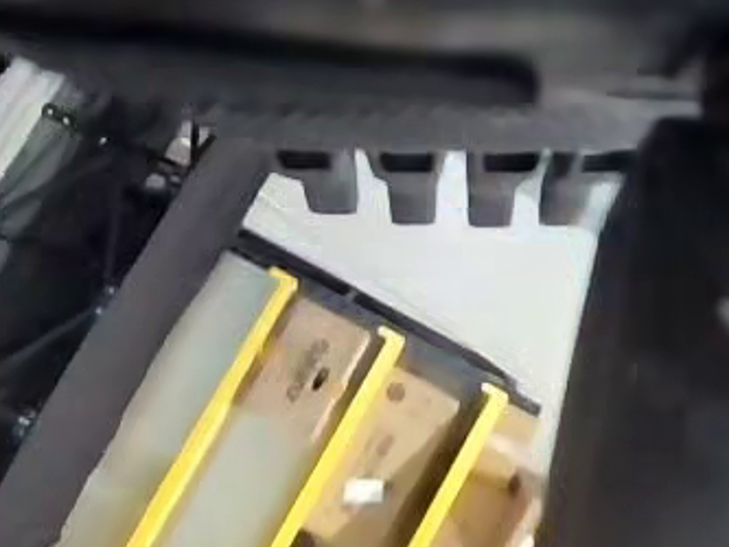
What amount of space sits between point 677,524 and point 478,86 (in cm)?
3.9

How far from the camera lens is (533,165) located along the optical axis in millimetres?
103

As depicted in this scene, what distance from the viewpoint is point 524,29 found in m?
0.05

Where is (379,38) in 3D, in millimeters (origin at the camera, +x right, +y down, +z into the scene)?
(1, -18, 50)

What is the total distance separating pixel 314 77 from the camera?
5.7cm

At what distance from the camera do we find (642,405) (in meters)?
0.05

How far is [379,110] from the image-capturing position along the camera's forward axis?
2.45 inches

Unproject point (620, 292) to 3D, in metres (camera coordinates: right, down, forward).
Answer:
(0.022, 0.002, 0.053)

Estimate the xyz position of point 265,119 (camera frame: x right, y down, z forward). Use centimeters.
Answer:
(-1.0, -1.5, 6.8)

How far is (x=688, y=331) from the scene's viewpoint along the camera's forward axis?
0.05m

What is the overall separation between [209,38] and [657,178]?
1.45 inches

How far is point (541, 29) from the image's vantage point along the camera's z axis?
47 mm

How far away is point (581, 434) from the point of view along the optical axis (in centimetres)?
5.7

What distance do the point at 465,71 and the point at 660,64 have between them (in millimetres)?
15

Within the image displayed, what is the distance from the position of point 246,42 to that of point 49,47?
0.61 inches

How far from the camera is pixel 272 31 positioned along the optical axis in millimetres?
52
